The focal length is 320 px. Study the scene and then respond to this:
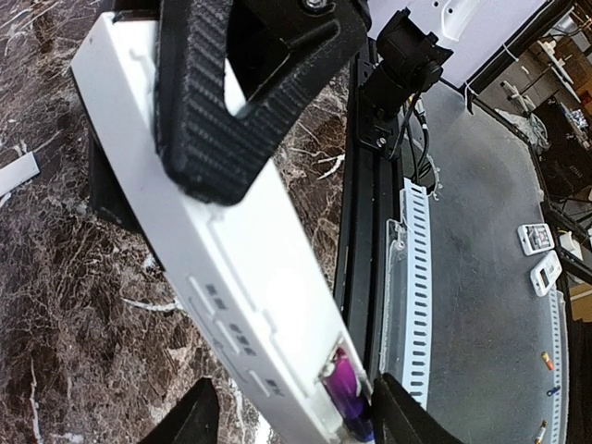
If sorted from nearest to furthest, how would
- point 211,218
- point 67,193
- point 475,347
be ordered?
point 211,218, point 67,193, point 475,347

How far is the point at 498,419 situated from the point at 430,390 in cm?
14.7

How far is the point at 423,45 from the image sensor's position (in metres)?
0.299

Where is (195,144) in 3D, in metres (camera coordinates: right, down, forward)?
(-0.014, -0.012, 0.046)

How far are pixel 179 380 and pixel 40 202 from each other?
0.199 meters

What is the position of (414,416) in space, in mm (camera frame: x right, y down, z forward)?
(31, 48, 64)

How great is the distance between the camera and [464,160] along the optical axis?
18.60 inches

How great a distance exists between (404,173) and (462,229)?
116 millimetres

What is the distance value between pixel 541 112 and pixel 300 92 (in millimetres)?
3844

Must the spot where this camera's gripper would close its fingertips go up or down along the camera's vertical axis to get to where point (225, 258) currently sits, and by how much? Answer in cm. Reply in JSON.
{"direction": "up", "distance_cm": 4.8}

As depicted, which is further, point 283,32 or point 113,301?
point 113,301

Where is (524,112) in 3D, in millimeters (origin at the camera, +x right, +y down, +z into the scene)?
(2777, -1299, 2850)

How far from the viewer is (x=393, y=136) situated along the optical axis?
0.413 m

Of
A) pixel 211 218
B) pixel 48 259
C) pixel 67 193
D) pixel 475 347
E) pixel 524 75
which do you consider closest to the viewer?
pixel 211 218

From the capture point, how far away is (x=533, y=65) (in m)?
3.362

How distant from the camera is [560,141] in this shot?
7.299 ft

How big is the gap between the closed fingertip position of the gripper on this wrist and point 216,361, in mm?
164

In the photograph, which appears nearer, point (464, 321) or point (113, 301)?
point (113, 301)

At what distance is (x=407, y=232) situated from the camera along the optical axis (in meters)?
0.356

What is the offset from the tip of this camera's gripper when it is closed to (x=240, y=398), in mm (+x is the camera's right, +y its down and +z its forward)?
(-41, 87, 135)

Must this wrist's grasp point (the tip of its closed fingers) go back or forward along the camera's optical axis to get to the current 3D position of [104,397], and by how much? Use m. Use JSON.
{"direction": "forward", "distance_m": 0.098}

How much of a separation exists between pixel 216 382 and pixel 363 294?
16.2cm

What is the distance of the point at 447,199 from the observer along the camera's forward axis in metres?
0.410

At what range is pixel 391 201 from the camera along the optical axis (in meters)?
0.371

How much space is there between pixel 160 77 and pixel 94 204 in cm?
3.4

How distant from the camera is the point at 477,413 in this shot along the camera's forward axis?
291 millimetres

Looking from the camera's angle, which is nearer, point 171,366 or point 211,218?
point 211,218
